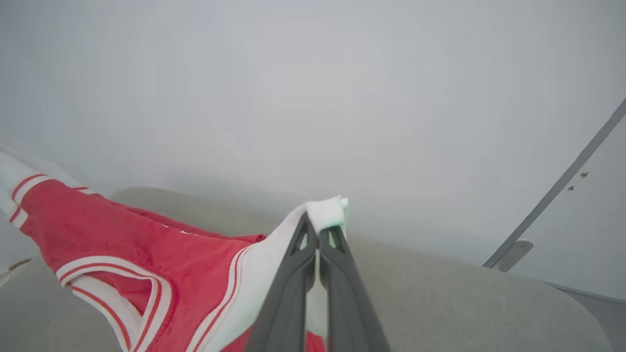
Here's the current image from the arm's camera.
Distance to the surface at (x=501, y=193) exceeds distance to the surface at (x=491, y=42) by how much? No need to be exact. Say it as you would aloud.
Fourteen centimetres
dist the surface at (x=521, y=298) to the grey slanted bar at (x=552, y=195)? No need to be exact. Say it as you would aloud.
Twenty centimetres
Depth reading at the surface at (x=420, y=333)? No need to be exact. Say it as you would aloud.
Thirty-five centimetres
Which one is closer up, the surface at (x=575, y=270) or the grey slanted bar at (x=552, y=195)?
The grey slanted bar at (x=552, y=195)
what depth is the surface at (x=521, y=298) at
No need to be exact. Say it as you would aloud.
Thirty-eight centimetres
What depth does the camera see the surface at (x=472, y=301) at? No need to be exact. Say it as you would aloud.
Thirty-eight centimetres
